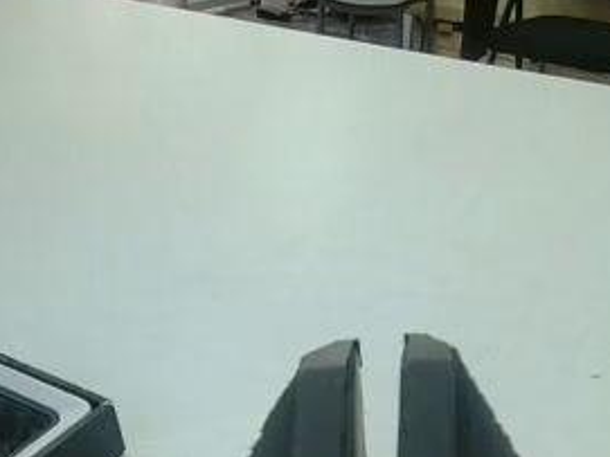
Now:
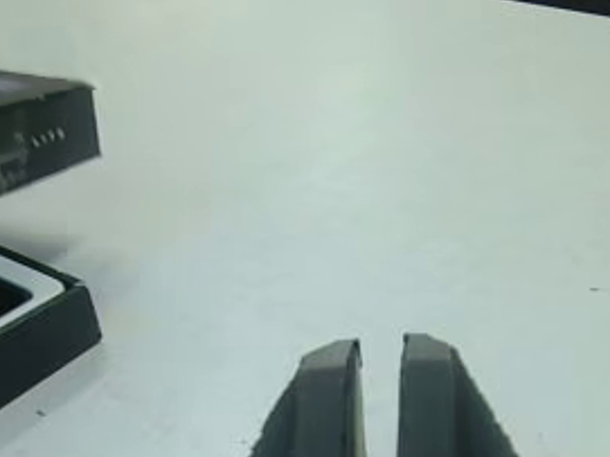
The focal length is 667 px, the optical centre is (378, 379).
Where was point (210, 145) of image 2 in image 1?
[207, 229]
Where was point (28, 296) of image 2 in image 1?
[55, 418]
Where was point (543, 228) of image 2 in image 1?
[536, 311]
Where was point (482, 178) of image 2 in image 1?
[473, 258]
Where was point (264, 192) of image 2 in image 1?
[265, 281]
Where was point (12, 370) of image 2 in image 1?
out of view
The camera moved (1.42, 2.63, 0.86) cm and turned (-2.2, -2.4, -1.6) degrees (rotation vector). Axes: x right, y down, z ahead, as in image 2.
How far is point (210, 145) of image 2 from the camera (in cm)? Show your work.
Match in image 1: (207, 229)
Lens distortion: small
Without the rotation = (207, 229) rotated by (2.2, 2.4, 1.6) degrees = (240, 199)
Parallax in y = 199 − 145 = 54 px
Pixels from centre = 199 − 379 = -180 px
Depth = (focal length × move down − pixels from centre × move ahead) / parallax = (667 × 2.63 − (-180) × 0.86) / 54 = (1754.21 − (-154.8)) / 54 = 1909.01 / 54 = 35.4 cm
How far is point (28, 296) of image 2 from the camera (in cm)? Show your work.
Match in image 1: (55, 418)
Lens distortion: small
Without the rotation = (55, 418) rotated by (2.2, 2.4, 1.6) degrees = (89, 383)
Parallax in y = 383 − 296 = 87 px
Pixels from centre = 383 − 379 = 4 px
Depth = (focal length × move down − pixels from centre × move ahead) / parallax = (667 × 2.63 − 4 × 0.86) / 87 = (1754.21 − 3.44) / 87 = 1750.77 / 87 = 20.1 cm
